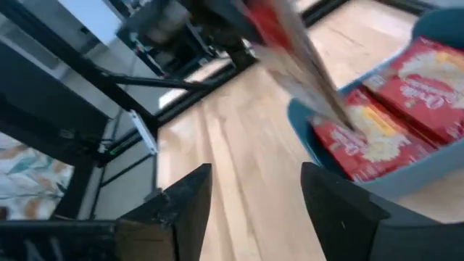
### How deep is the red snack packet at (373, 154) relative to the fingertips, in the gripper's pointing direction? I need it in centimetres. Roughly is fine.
18 centimetres in the pointing direction.

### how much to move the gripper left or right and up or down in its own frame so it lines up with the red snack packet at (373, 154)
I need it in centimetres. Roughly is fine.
You'd move 17 centimetres right and 8 centimetres down.

